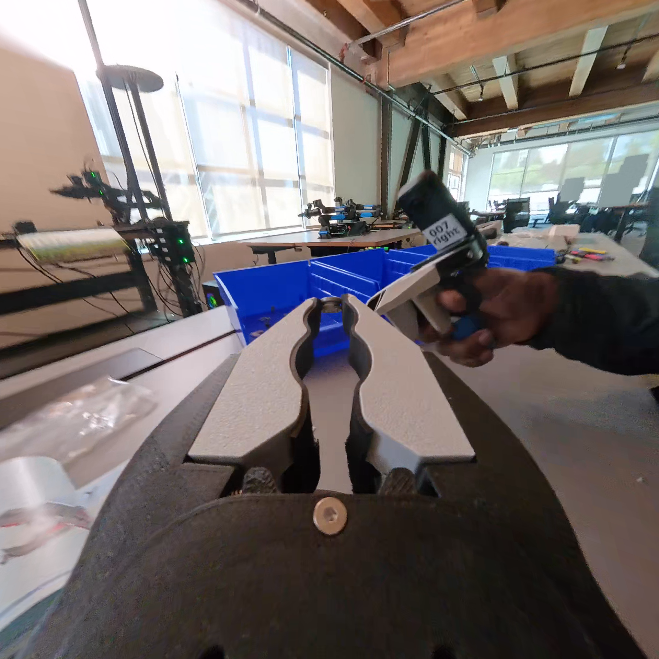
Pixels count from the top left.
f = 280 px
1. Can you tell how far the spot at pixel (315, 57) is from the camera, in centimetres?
Its depth is about 353.9 cm.
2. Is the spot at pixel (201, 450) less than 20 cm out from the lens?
Yes.
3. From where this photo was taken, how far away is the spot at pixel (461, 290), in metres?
It's 0.239 m away.
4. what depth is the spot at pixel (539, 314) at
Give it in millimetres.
Somewhere near 260 mm.
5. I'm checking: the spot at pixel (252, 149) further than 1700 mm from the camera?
Yes.
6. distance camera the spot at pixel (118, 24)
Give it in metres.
The spot at pixel (118, 24) sits about 2.002 m away.
